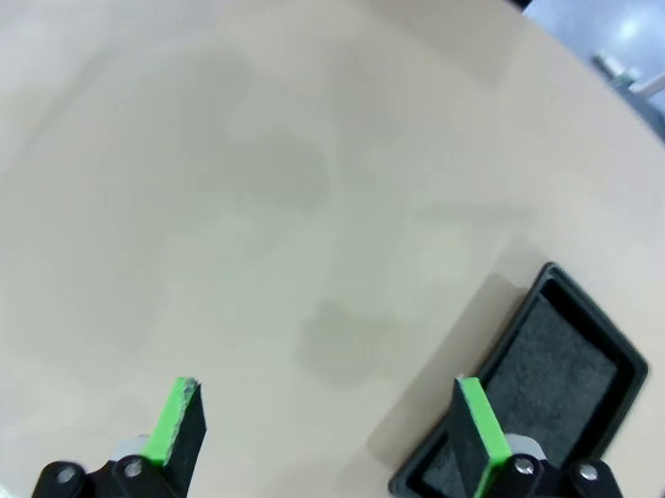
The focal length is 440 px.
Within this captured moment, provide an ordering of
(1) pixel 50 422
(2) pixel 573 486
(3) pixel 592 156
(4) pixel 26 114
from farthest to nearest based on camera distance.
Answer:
(3) pixel 592 156 → (4) pixel 26 114 → (1) pixel 50 422 → (2) pixel 573 486

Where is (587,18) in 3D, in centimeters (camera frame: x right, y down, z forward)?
(98.6, -88.6, 132.7)

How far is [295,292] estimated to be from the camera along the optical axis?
11.24 inches

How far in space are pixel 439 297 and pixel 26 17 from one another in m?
0.422

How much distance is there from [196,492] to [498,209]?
0.297m

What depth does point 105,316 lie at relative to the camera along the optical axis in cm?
26.8

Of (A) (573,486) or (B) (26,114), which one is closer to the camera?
(A) (573,486)

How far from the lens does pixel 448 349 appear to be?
292 mm

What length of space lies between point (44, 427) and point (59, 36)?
0.313 meters

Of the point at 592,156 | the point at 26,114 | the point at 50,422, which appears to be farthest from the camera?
the point at 592,156

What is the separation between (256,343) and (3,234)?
21.0 cm

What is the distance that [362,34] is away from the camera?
0.317 meters

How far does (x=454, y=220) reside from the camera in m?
0.305

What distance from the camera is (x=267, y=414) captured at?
273 mm

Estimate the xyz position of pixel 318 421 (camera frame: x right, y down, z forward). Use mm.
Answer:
(-9, 115, 277)

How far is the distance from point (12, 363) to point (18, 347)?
0.046ft

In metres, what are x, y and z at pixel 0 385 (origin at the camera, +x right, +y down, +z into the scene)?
(-0.246, 0.101, 0.249)

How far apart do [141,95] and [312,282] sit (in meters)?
0.186

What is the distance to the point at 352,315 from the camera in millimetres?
288

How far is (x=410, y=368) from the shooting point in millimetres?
288

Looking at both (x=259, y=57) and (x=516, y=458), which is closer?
(x=516, y=458)

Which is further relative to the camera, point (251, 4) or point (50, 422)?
point (251, 4)

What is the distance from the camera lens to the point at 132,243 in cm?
27.6
